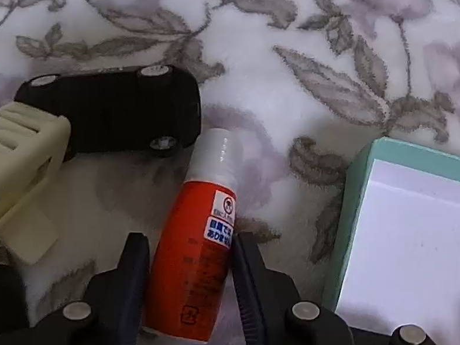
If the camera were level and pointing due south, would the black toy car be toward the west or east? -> east
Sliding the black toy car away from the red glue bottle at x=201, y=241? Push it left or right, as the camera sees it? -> left
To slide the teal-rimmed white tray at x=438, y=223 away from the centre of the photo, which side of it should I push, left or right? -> left
